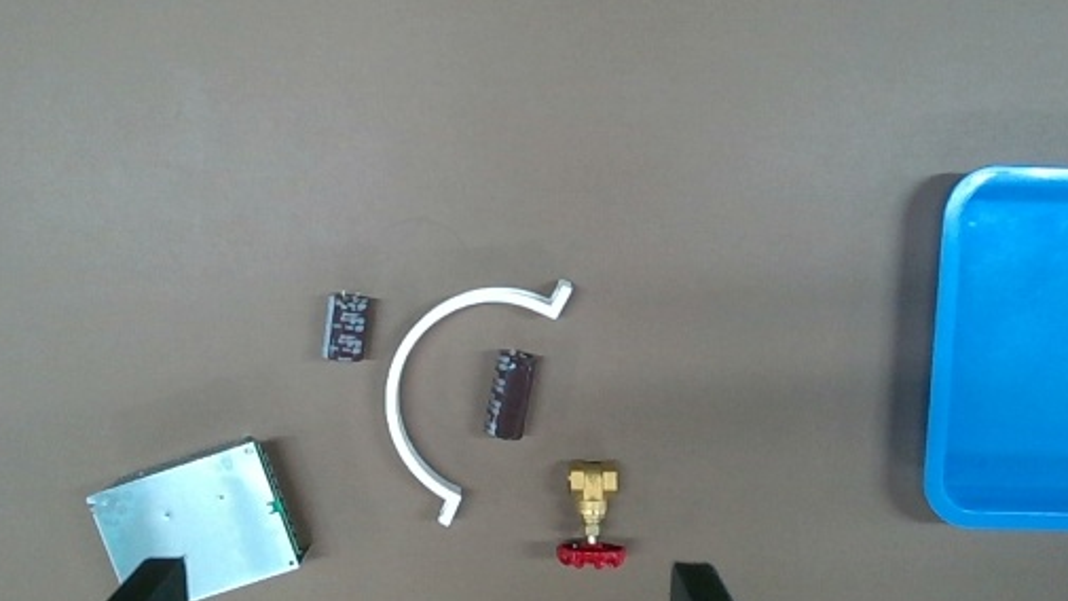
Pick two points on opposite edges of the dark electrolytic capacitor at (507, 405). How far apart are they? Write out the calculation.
Physical size ≈ 6.4 cm
Opposite edges: (501, 439), (519, 351)
Size in the image = √((519 − 501)² + (439 − 351)²) = 90 px
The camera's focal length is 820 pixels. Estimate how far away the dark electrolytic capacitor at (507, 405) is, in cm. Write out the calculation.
Depth = focal length × physical size ÷ size in the image = 820 × 6.4 ÷ 90 = 58.3 cm
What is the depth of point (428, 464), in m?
0.622
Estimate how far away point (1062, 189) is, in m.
0.581
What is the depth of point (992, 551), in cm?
62.7
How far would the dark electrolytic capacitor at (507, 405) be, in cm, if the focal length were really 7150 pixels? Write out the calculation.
Depth = focal length × physical size ÷ size in the image = 7150 × 6.4 ÷ 90 = 508.4 cm
